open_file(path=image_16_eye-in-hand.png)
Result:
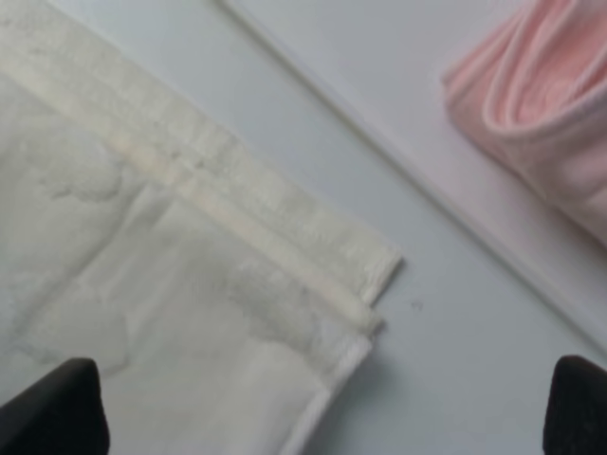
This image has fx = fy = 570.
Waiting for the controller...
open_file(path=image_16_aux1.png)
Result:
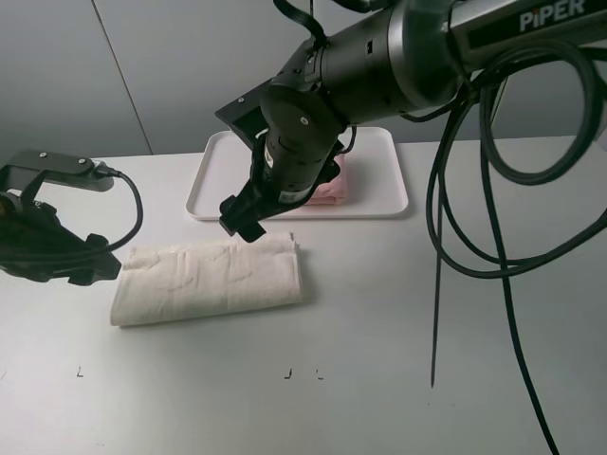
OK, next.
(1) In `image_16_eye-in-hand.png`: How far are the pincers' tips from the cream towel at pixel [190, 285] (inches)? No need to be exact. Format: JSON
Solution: {"result_in": 4}
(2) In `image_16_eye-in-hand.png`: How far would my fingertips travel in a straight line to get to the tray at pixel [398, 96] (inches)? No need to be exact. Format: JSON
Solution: {"result_in": 6}
